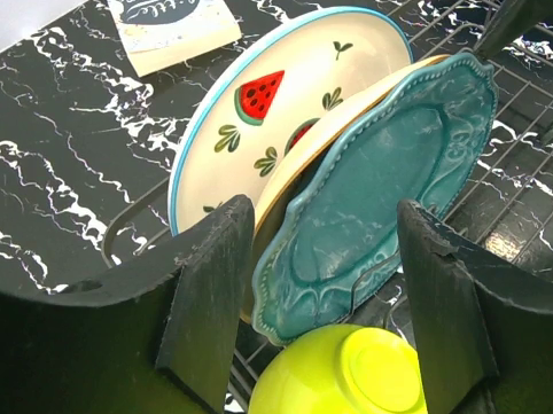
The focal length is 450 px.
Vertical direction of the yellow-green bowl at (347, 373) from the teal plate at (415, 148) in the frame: down
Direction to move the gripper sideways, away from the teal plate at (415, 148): left.
